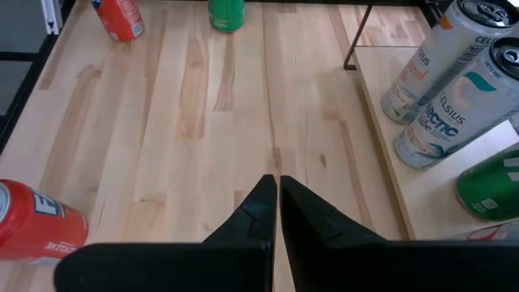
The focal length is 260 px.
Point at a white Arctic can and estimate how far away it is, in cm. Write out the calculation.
Pixel: (476, 102)
Edge pixels: (448, 85), (487, 129)
Size in the image = √((487 - 448)² + (129 - 85)²) = 59 px
Real size ≈ 5.3 cm
Distance = focal length · real size / size in the image = 260 · 5.3 / 59 = 23.4 cm
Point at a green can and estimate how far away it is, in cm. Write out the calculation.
Pixel: (228, 15)
Edge pixels: (209, 16), (243, 16)
Size in the image = 243 - 209 = 34 px
Real size ≈ 6.1 cm
Distance = focal length · real size / size in the image = 260 · 6.1 / 34 = 46.6 cm
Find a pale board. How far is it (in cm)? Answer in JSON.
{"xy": [436, 218], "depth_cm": 30.0}
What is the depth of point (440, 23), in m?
0.262
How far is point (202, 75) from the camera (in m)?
0.447
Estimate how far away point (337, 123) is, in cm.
41.3
